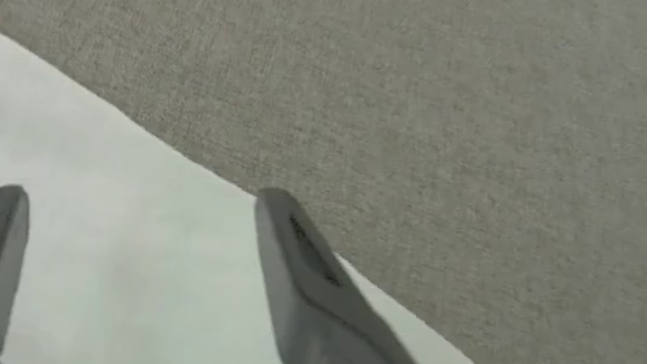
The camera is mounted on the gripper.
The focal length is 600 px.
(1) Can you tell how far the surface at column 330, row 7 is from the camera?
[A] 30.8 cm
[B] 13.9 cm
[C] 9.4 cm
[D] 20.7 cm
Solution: D
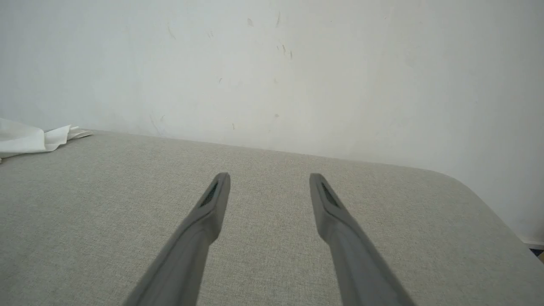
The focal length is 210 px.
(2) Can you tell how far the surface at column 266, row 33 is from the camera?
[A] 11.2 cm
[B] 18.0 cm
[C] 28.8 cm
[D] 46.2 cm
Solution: D
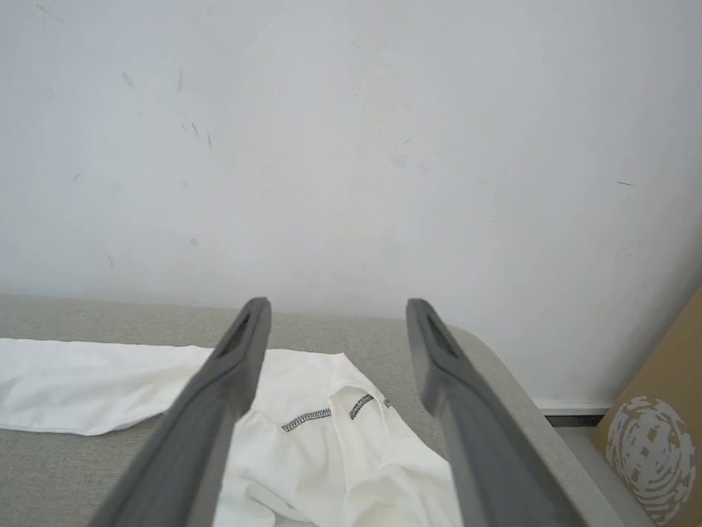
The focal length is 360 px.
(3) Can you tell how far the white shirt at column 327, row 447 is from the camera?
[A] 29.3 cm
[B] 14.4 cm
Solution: A
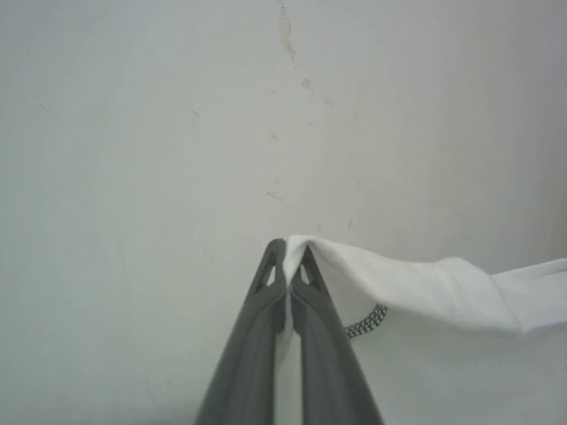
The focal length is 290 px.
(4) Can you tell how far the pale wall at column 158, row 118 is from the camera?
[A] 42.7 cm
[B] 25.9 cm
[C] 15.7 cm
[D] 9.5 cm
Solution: A
